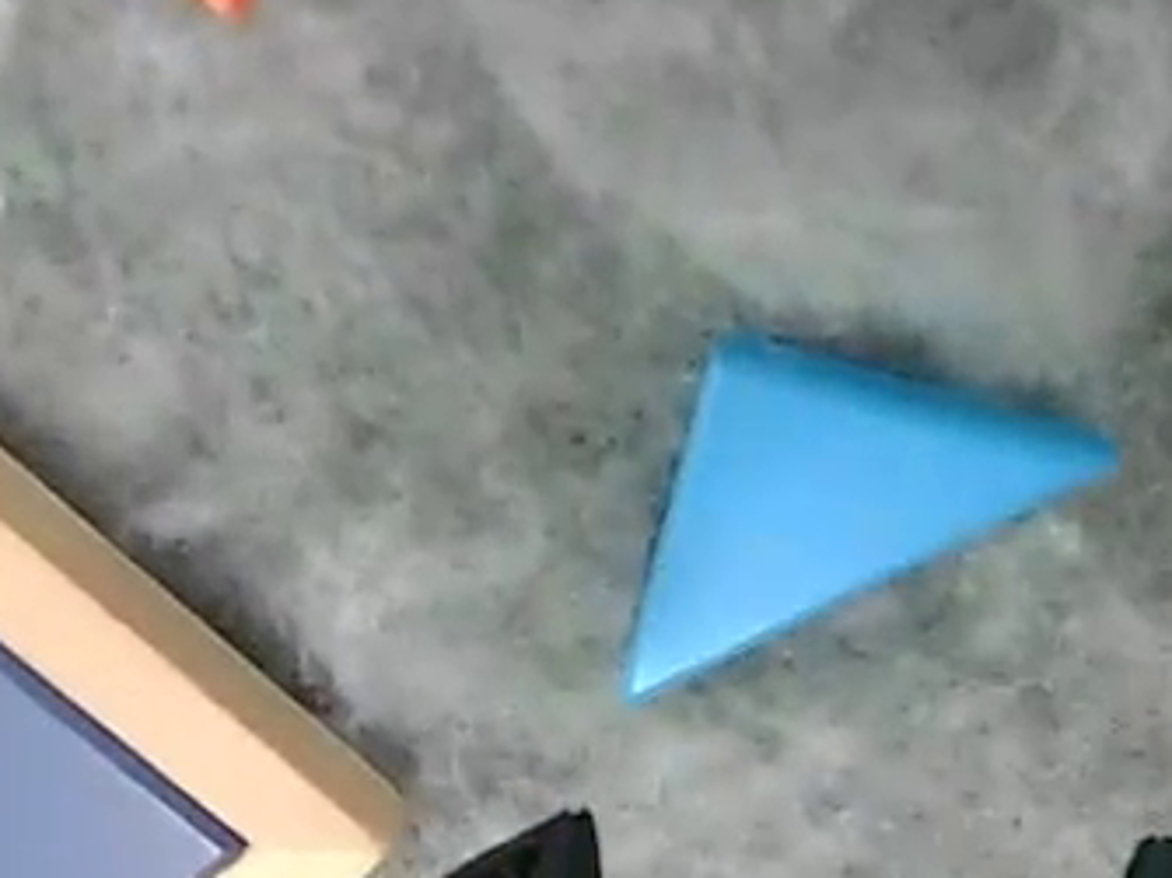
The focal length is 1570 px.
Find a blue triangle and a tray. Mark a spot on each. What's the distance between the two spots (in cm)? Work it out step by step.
Blue triangle: pixel (844, 501), depth ≈ 13.1 cm
Tray: pixel (78, 599), depth ≈ 13.5 cm
Offset in the image plane ≈ 6.6 cm
Depth offset = 13.5 − 13.1 = 0.4 cm
Distance = √(offset in the image plane² + depth offset²) = √(6.6² + 0.4²) = 6.6 cm
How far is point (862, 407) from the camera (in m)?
0.13
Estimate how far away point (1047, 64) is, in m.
0.12
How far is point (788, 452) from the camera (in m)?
0.13
